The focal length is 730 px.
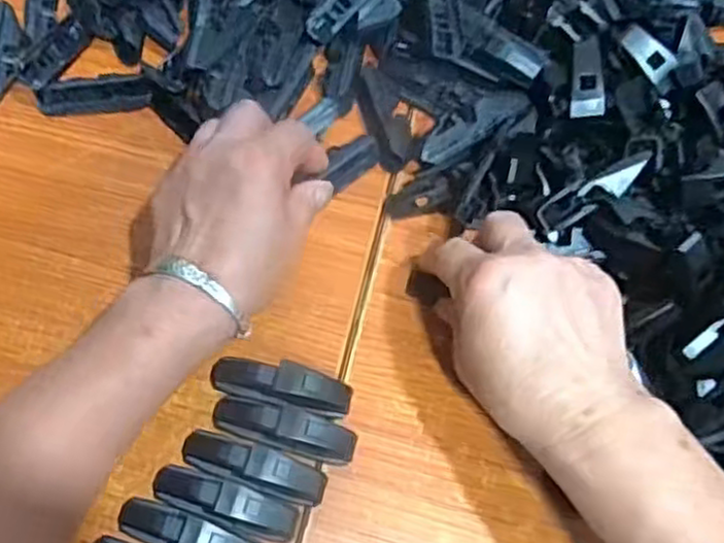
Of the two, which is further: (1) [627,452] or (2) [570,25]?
(2) [570,25]

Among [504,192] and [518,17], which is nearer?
[504,192]

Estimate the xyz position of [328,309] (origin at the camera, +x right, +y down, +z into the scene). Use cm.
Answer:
(-2.2, 2.3, 43.3)

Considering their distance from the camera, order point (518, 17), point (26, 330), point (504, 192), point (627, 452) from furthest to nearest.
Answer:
1. point (518, 17)
2. point (504, 192)
3. point (26, 330)
4. point (627, 452)

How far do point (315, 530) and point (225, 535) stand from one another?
0.164ft

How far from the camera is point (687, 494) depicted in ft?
1.017

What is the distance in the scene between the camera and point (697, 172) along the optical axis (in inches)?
16.81

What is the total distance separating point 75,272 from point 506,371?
252 millimetres

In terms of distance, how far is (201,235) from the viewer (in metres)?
0.352

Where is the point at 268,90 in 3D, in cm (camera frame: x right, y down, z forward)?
(-6.1, -11.2, 46.8)

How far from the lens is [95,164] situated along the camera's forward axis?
1.494 feet

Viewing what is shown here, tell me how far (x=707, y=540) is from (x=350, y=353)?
0.631ft

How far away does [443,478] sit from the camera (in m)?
0.399

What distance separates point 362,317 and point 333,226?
0.062 meters

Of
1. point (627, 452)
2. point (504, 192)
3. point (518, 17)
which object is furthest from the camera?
point (518, 17)

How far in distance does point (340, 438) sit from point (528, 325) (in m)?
0.111

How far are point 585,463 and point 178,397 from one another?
0.206 metres

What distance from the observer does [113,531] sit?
0.355 m

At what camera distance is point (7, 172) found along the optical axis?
0.444 meters

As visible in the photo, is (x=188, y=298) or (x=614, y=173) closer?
(x=188, y=298)

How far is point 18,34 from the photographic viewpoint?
473 millimetres

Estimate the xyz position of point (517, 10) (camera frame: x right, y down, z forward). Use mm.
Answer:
(90, -158, 501)

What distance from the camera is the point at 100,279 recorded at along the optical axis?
421 mm
